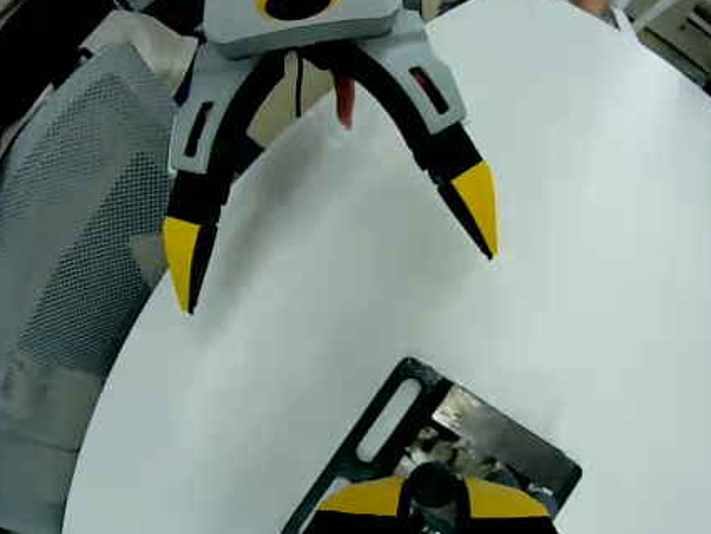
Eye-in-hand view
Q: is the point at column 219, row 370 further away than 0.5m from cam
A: No.
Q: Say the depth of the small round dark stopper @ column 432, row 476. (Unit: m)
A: Approx. 0.108m.
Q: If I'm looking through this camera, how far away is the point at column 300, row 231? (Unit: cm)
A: Approx. 24.2cm.
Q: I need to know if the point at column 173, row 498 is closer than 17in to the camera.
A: Yes.
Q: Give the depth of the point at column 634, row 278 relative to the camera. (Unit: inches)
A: Approx. 7.8in.
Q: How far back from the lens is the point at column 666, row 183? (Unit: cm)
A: Approx. 22.0cm.
